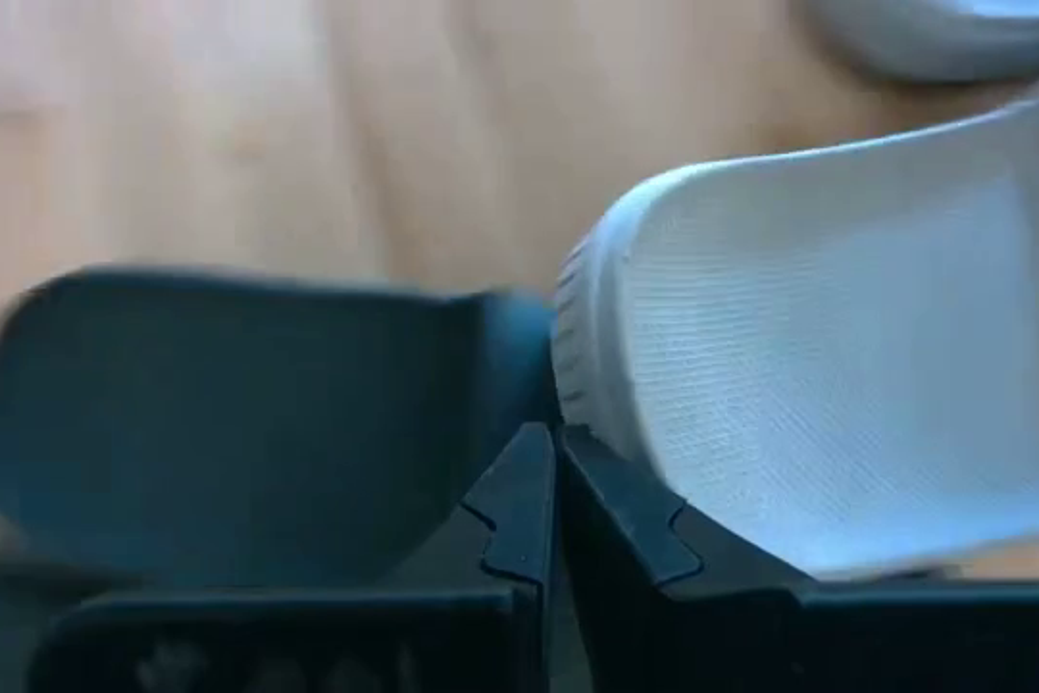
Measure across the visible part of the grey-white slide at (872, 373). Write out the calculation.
Actual size ≈ 8.0 cm
Opposite edges: (830, 149), (908, 561)
Size in pixels = √((908 - 830)² + (561 - 149)²) = 419 px
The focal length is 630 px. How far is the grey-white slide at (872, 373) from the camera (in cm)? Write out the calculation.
Distance = focal length × actual size / size in pixels = 630 × 8.0 / 419 = 12.0 cm
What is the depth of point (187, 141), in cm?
19.2
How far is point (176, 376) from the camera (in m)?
0.156
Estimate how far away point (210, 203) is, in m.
0.190
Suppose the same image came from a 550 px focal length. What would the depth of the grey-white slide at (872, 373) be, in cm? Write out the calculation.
Distance = focal length × actual size / size in pixels = 550 × 8.0 / 419 = 10.5 cm
